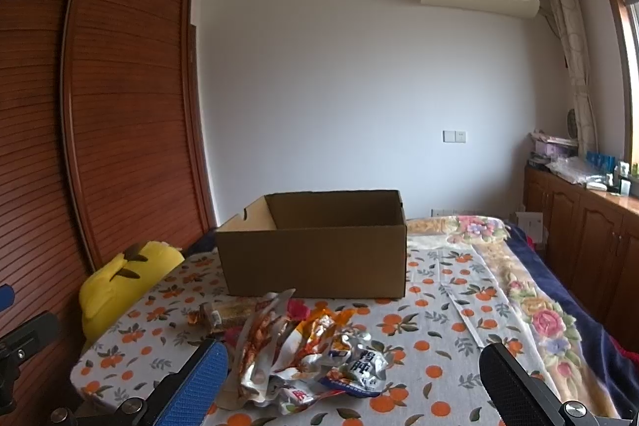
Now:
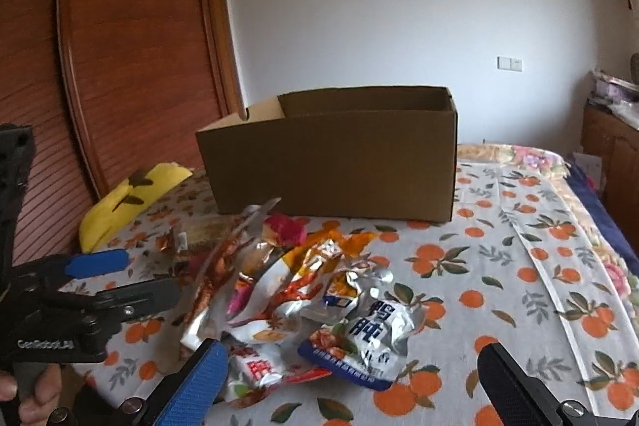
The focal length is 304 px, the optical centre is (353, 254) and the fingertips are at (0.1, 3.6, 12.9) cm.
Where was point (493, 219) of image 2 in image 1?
[435, 292]
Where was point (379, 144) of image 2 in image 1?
[354, 249]
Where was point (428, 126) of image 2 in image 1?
[386, 235]
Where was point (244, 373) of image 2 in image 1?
[291, 397]
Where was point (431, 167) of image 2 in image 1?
[389, 262]
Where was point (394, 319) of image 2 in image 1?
[376, 360]
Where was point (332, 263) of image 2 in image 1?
[331, 331]
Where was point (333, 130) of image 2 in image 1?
[323, 239]
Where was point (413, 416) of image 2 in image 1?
[395, 411]
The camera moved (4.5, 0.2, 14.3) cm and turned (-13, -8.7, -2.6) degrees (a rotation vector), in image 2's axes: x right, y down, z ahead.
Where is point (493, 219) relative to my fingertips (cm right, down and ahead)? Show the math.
In image 1: (435, 292)
Lens distortion: small
With the camera's turn undone = (435, 292) rotated by (13, 8.7, 2.6) degrees = (486, 228)
Shift in y = 228 - 219 = 9 px, too small to triangulate
Estimated depth ~ 32.4 cm
Right of the camera ~ 16.2 cm
Down from the camera ~ -4.0 cm
From the fingertips = (right, down, depth) - fingertips = (16.2, -4.0, 32.4) - (0.1, 3.6, 12.9) = (16.1, -7.6, 19.5) cm
Would closing now pinch that exact spot? no
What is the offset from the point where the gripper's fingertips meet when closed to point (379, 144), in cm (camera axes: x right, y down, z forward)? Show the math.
In image 1: (354, 249)
Lens distortion: too large to triangulate
Estimated depth ~ 28.4 cm
Right of the camera ~ 2.5 cm
Down from the camera ~ -10.7 cm
From the fingertips = (right, down, depth) - fingertips = (2.5, -10.7, 28.4) - (0.1, 3.6, 12.9) = (2.4, -14.3, 15.5) cm
Would closing now pinch that exact spot? no
